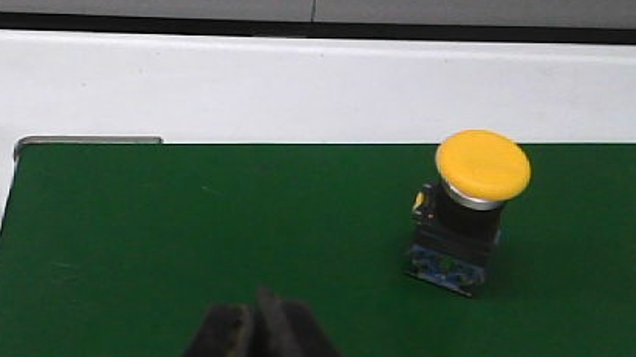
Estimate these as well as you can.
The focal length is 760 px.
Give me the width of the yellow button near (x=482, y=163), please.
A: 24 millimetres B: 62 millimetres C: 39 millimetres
C
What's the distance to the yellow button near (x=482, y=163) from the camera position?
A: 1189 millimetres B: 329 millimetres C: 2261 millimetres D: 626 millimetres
B
